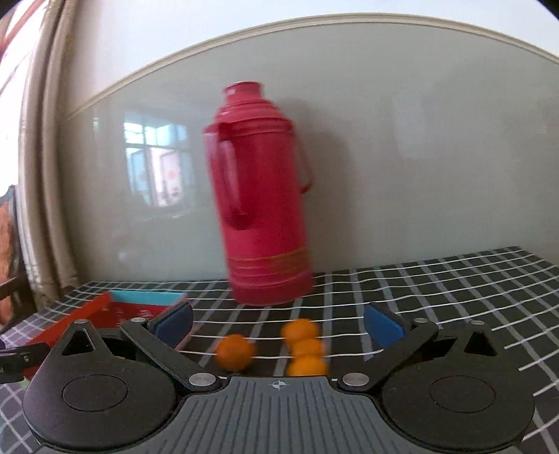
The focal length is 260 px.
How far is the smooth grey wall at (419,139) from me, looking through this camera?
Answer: About 427mm.
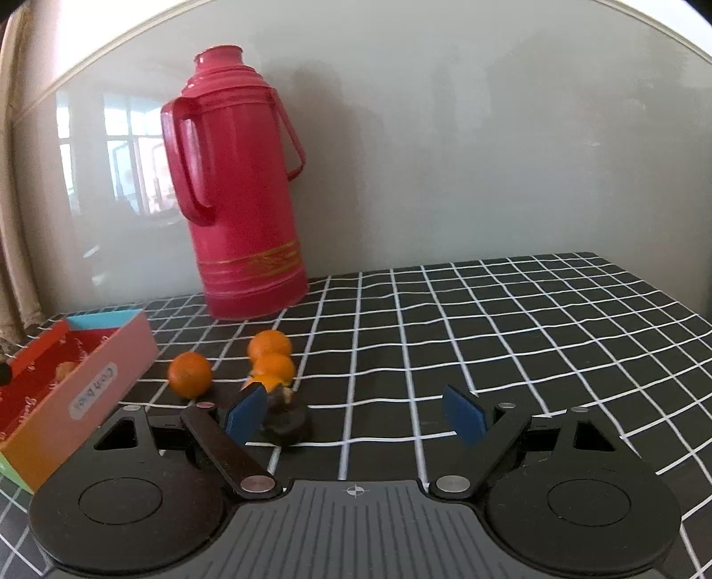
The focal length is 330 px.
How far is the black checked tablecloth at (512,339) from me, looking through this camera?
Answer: About 278mm.
